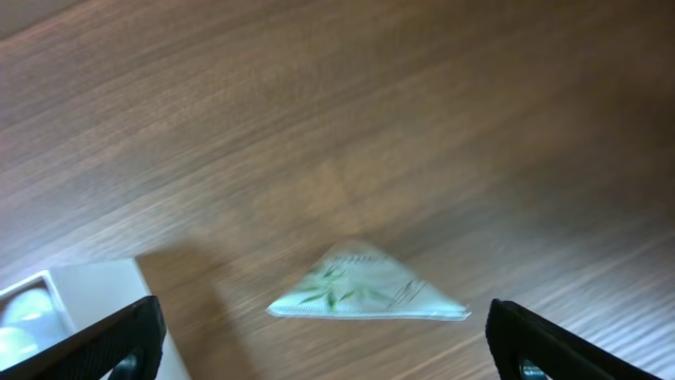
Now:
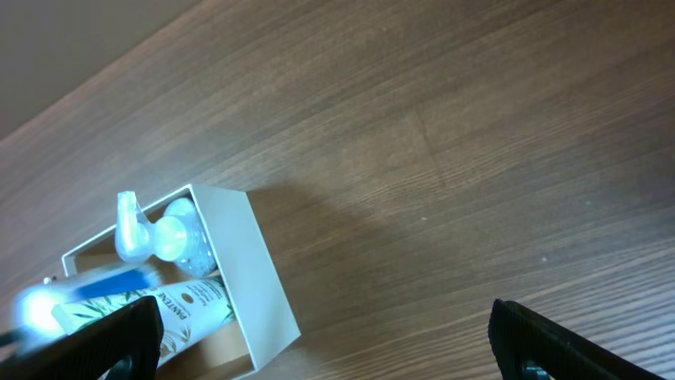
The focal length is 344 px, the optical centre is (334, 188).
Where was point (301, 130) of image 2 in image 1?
[202, 178]
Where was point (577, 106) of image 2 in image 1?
[486, 153]
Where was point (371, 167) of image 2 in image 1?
[288, 220]
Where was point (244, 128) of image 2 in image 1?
[128, 175]
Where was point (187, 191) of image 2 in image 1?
[41, 280]
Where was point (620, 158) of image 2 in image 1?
[525, 204]
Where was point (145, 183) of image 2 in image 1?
out of view
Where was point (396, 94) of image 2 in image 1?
[311, 138]
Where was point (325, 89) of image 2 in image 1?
[230, 130]
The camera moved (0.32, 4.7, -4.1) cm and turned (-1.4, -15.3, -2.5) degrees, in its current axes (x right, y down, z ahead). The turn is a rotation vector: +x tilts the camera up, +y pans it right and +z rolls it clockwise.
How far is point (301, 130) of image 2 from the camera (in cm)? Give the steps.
In image 1: (202, 178)
Lens distortion: small
With the camera's turn undone = (202, 178) rotated by (1.4, 15.3, 2.5) degrees = (300, 167)
Parallax in y = 167 - 130 = 37 px
Pixels from centre = 167 - 188 = -21 px
Depth = (focal length * move down - pixels from centre * move ahead) / parallax = (344 * 4.7 - (-21) * (-4.1)) / 37 = (1616.8 - 86.1) / 37 = 1530.7 / 37 = 41.4 cm
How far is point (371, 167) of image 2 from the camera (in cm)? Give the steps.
In image 1: (288, 220)
Lens distortion: small
With the camera's turn undone = (288, 220) rotated by (1.4, 15.3, 2.5) degrees = (379, 211)
Parallax in y = 211 - 167 = 44 px
Pixels from centre = 211 - 188 = 23 px
Depth = (focal length * move down - pixels from centre * move ahead) / parallax = (344 * 4.7 - 23 * (-4.1)) / 44 = (1616.8 - (-94.3)) / 44 = 1711.1 / 44 = 38.9 cm
